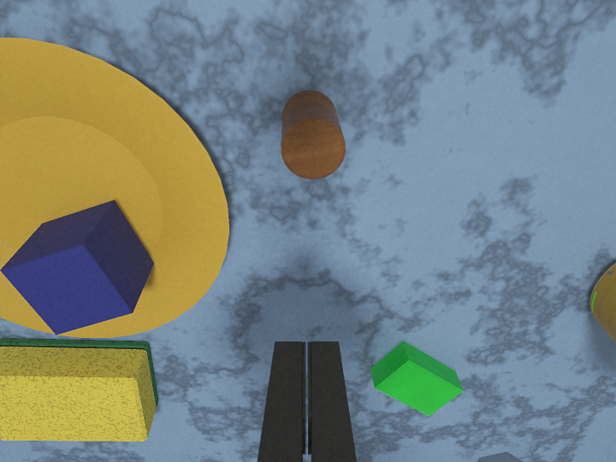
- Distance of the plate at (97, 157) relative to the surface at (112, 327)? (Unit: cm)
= 9.9
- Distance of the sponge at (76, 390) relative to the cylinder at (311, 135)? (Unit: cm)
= 20.4
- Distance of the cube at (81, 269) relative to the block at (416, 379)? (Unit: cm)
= 20.3
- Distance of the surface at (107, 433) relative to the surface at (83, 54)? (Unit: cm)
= 22.3
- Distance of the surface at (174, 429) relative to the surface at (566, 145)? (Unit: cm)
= 31.2
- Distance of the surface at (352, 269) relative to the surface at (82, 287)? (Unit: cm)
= 13.9
